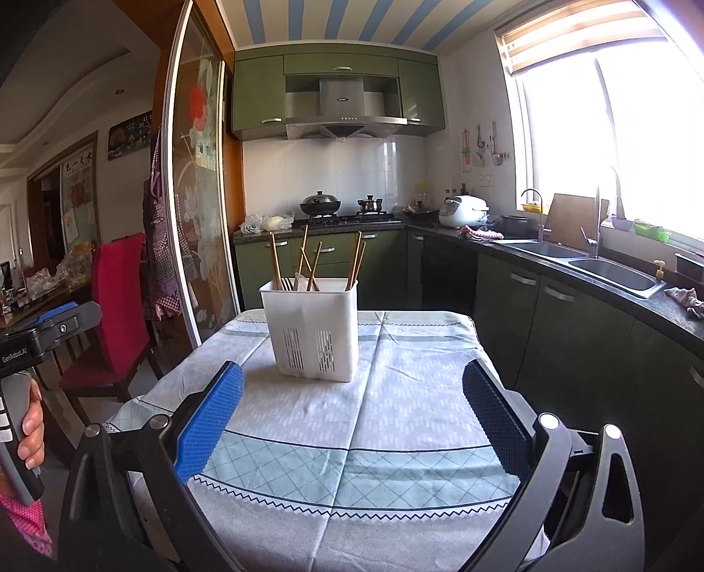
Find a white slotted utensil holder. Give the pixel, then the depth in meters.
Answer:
[315,332], 0.395 meters

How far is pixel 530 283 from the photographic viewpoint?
0.821m

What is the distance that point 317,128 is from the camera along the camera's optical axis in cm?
186.7

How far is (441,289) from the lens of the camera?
1537mm

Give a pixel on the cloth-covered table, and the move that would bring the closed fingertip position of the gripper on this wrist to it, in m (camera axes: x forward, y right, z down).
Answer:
(396, 418), offset (0.206, 0.062, 0.137)

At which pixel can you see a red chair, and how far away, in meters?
(119, 308), 0.844 meters

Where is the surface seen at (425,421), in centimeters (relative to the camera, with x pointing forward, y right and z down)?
(32.6, 10.1, 17.6)

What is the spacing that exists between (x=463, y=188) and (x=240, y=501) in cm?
215.8

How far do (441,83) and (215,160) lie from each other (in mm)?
1954

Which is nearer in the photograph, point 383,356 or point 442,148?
point 383,356

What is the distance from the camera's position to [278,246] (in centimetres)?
184.5

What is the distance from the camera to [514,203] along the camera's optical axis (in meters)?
1.462

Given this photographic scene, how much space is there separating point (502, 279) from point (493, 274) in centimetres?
6.3

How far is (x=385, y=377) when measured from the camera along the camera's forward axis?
1.393 feet

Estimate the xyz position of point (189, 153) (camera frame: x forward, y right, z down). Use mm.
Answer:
(1016, -770, -660)

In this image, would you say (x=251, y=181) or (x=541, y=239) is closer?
(x=541, y=239)

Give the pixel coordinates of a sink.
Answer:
[612, 271]

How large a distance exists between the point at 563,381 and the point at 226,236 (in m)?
1.957

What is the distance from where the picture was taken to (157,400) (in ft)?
1.165

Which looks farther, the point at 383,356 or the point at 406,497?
the point at 383,356

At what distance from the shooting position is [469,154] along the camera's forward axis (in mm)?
1797
